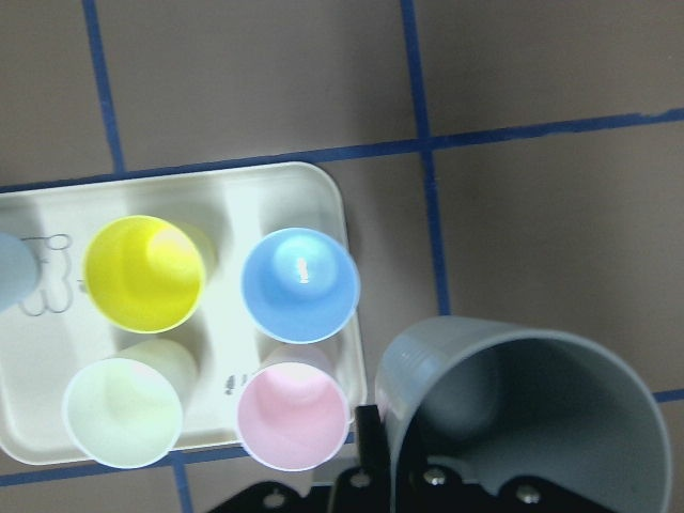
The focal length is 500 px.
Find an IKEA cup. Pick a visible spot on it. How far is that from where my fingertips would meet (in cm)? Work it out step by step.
Where the fingertips would meet: pixel (383, 436), depth ~ 16.0 cm
IKEA cup: pixel (300, 275), depth ~ 38.0 cm
Ahead = object depth - fingertip depth = 38.0 - 16.0 = 22.0 cm
Right of the fingertips ~ -4.6 cm
Down from the fingertips ~ -4.5 cm
Total distance = sqrt(ahead**2 + right**2 + down**2) = sqrt(22.0**2 + (-4.6)**2 + (-4.5)**2) = 22.9 cm
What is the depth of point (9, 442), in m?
0.411
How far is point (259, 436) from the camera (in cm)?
33.6
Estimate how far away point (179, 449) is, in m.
0.416
